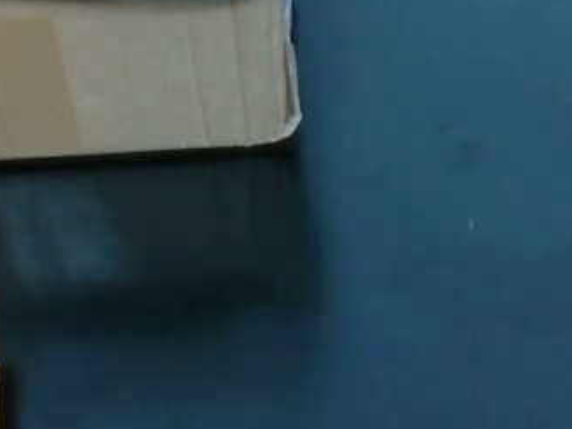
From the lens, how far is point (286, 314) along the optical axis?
1.437ft

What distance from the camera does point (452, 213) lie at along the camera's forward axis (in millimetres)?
478

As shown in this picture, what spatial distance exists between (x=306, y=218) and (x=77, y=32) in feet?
0.428

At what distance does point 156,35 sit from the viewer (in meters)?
0.466

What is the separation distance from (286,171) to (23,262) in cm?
12.8

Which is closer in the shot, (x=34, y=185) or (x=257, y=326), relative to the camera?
(x=257, y=326)

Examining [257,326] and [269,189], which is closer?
[257,326]

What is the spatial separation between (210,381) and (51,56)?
0.166 m

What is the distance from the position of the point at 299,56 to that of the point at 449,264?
17.3cm

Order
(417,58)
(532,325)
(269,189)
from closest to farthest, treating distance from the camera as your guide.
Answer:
(532,325)
(269,189)
(417,58)

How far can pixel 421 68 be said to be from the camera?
56.0 cm

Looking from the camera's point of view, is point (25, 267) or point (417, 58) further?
point (417, 58)

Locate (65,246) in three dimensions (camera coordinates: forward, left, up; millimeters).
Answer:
(475, 99, -14)

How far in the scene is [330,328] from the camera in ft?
1.415

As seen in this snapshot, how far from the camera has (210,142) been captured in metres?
0.512

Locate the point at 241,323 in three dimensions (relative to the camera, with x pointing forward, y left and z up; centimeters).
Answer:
(43.6, 1.8, -4.5)

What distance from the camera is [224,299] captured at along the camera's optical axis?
1.465ft

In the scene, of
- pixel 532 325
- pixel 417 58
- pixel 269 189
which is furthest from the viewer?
pixel 417 58

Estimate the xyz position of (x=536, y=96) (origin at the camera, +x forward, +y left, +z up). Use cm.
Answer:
(53.6, -12.7, 6.0)

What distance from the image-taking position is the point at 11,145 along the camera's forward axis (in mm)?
512

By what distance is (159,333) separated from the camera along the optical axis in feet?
1.426

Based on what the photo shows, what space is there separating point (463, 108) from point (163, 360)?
0.208m

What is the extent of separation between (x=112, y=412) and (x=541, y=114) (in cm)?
26.0
